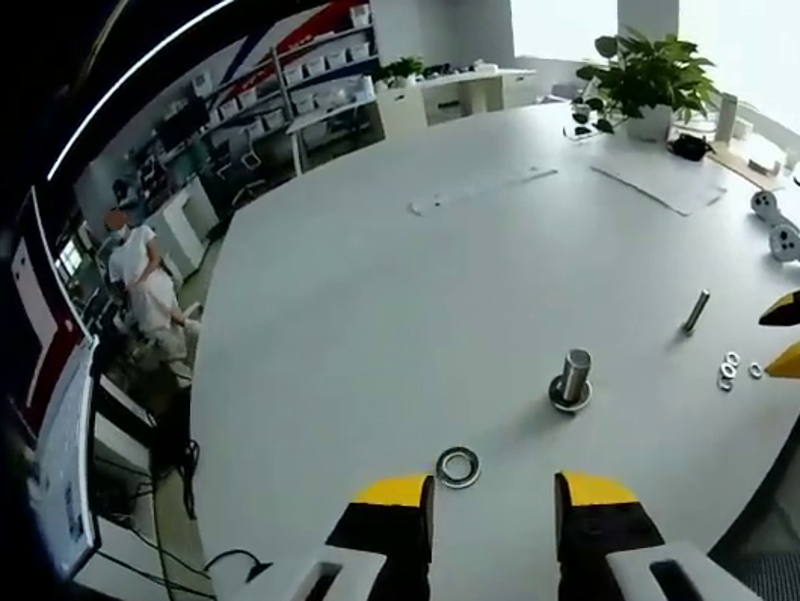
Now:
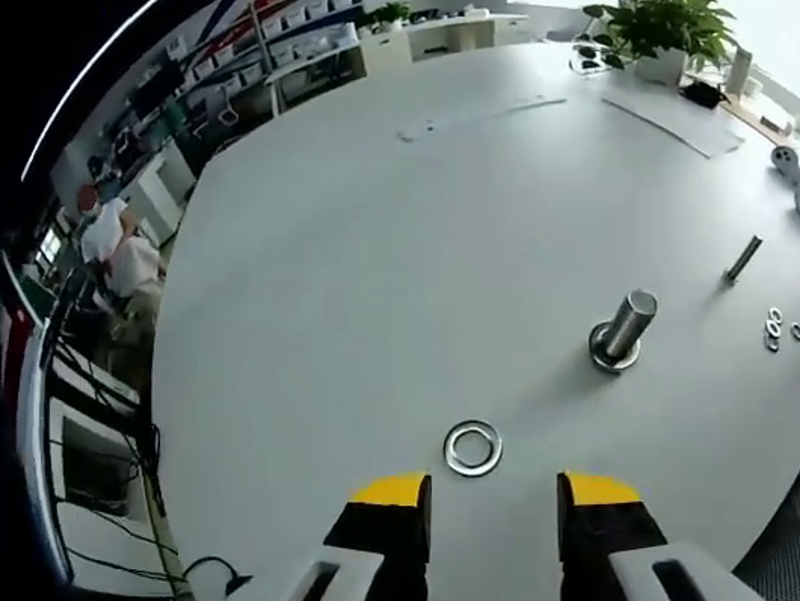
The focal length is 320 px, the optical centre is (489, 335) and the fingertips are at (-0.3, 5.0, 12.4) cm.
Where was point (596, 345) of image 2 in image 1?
[555, 392]
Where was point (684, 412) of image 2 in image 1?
[632, 445]
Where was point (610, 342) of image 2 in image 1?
[564, 390]
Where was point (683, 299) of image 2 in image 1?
[641, 351]
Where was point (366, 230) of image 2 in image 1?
[382, 296]
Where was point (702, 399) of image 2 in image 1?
[651, 433]
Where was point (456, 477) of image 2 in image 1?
[447, 489]
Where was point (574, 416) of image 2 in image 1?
[537, 446]
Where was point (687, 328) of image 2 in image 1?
[644, 375]
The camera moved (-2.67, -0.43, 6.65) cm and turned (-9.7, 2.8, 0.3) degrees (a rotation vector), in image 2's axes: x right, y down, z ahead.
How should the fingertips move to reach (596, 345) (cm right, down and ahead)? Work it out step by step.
Same point in image 1: (555, 392)
Lens distortion: small
With the camera's turn undone = (555, 392) rotated by (9.7, -2.8, -0.3) degrees = (538, 337)
Shift in x = 538 − 596 = -58 px
Pixels from centre = 538 − 489 = 49 px
Depth = (focal length × move right − pixels from centre × move ahead) ÷ shift = (320 × (-2.67) − 49 × 6.65) ÷ (-58) = (-854.4 − 325.85) ÷ (-58) = -1180.25 ÷ (-58) = 20.3 cm
Right of the camera ≈ 7.1 cm
Down from the camera ≈ 0.7 cm
Offset = (right, down, depth) − fingertips = (7.1, 0.7, 20.3) − (-0.3, 5.0, 12.4) = (7.4, -4.3, 7.9) cm
Between the fingers? no
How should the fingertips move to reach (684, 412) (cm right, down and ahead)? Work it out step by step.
Same point in image 1: (632, 445)
Lens distortion: too large to triangulate
Depth ≈ 18.9 cm
Right of the camera ≈ 13.6 cm
Down from the camera ≈ 5.5 cm
Offset = (right, down, depth) − fingertips = (13.6, 5.5, 18.9) − (-0.3, 5.0, 12.4) = (13.9, 0.5, 6.5) cm
Between the fingers? no
